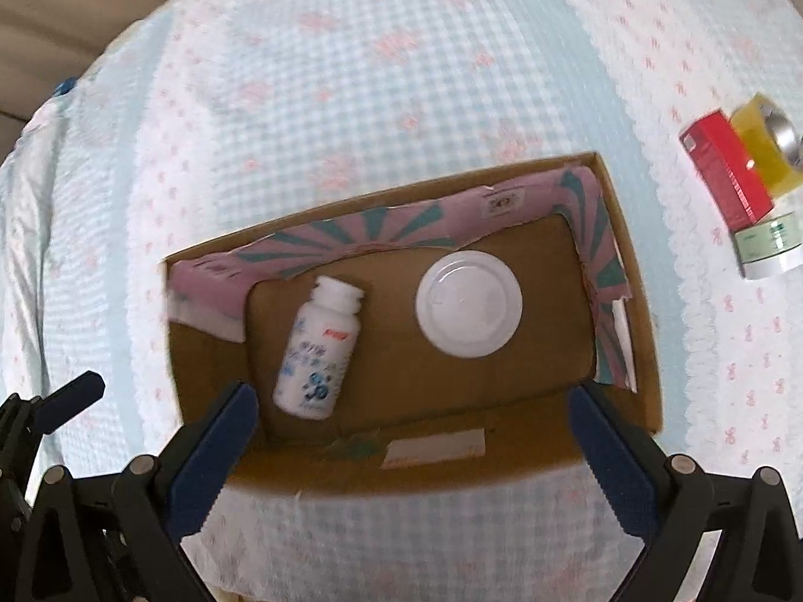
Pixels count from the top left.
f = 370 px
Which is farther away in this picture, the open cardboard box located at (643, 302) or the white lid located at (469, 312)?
The white lid
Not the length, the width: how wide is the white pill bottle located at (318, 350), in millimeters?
Roughly 47mm
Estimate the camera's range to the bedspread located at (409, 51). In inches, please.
Roughly 12.0in
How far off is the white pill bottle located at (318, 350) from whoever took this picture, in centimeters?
Roughly 25.2cm
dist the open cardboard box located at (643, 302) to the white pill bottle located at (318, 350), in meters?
Roughly 0.210m
